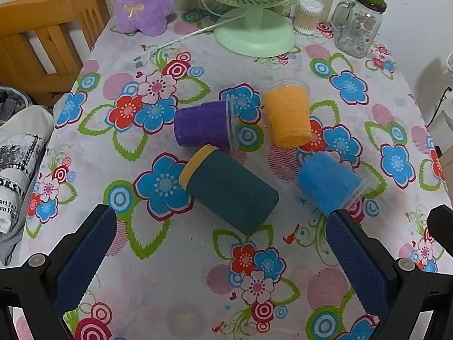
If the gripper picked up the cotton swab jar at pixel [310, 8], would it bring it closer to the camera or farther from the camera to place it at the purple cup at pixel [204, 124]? closer
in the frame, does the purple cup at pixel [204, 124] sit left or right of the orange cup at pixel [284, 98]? left
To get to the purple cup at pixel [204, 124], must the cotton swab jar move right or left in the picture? left
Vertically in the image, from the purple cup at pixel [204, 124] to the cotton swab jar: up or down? up
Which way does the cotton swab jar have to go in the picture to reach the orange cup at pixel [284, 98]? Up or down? down
